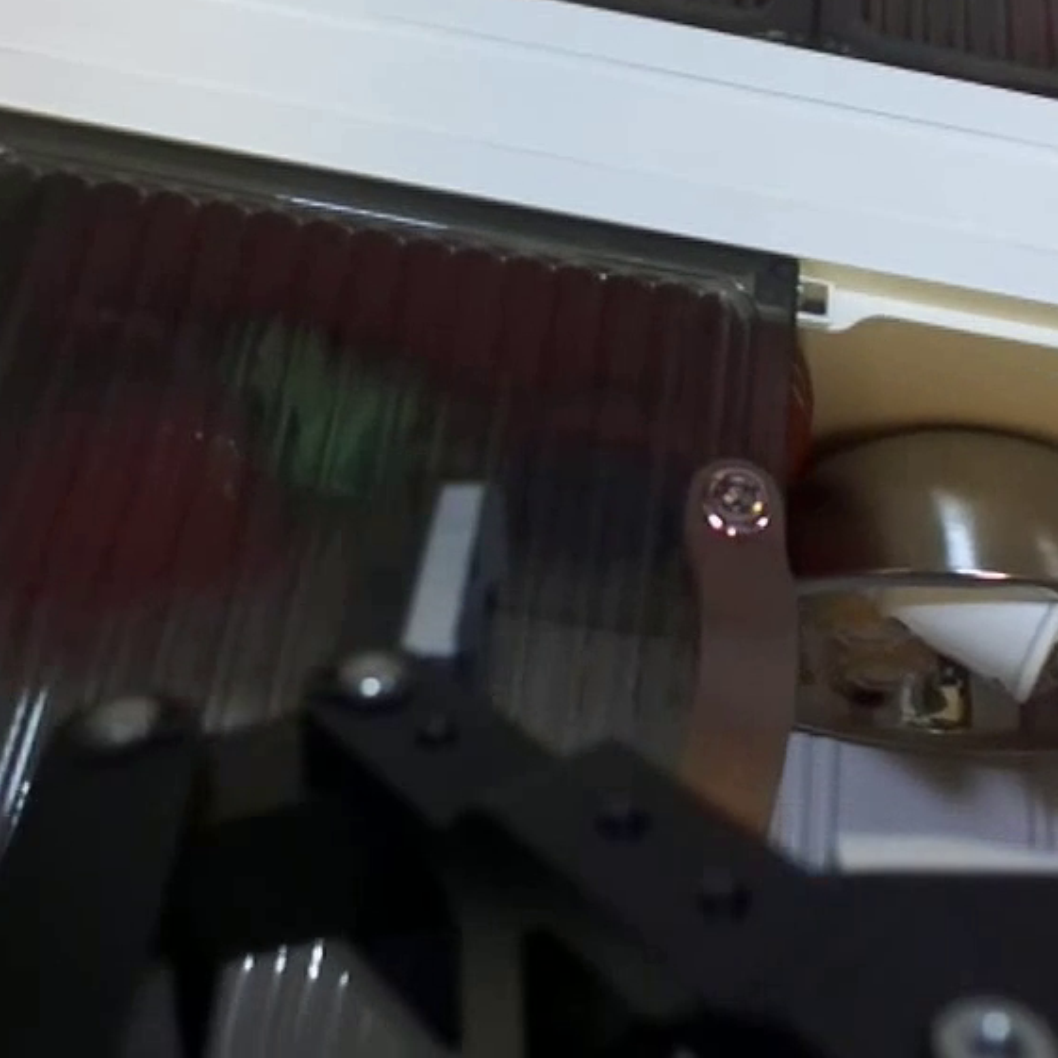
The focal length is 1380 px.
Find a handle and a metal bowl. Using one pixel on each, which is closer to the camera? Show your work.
Handle: at (740, 627), depth ≈ 27.4 cm
Metal bowl: at (1009, 512), depth ≈ 41.5 cm
Compare the depths: 27.4 < 41.5
Closer to the camera: handle
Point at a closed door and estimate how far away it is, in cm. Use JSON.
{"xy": [255, 491], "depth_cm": 29.0}
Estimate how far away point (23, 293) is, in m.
0.299
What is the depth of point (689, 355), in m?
0.312
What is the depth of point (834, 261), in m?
0.322
